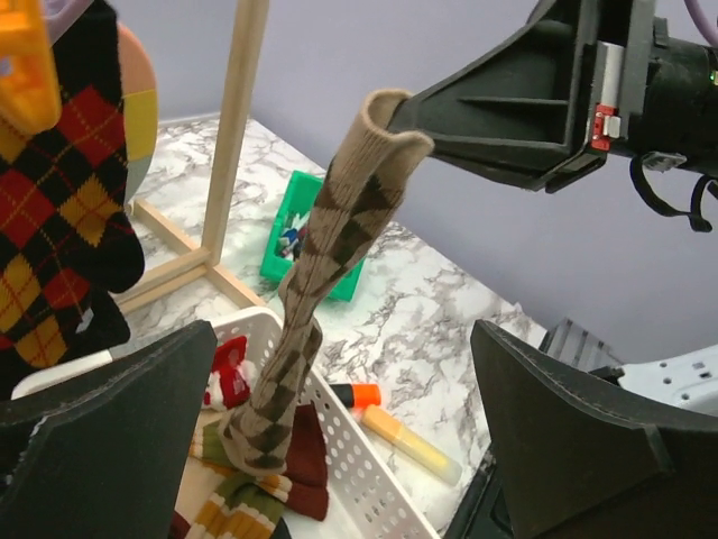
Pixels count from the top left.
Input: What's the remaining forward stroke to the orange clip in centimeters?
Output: 1.8 centimetres
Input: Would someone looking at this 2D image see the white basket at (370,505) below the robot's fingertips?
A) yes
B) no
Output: A) yes
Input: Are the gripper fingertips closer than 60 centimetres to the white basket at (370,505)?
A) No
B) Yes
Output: B) Yes
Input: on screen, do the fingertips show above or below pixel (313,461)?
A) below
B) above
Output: B) above
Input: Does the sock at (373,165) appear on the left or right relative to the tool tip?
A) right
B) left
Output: A) right
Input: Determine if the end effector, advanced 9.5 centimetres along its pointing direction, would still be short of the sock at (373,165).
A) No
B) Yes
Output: A) No
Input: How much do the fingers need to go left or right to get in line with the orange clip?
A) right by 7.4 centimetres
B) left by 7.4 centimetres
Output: B) left by 7.4 centimetres
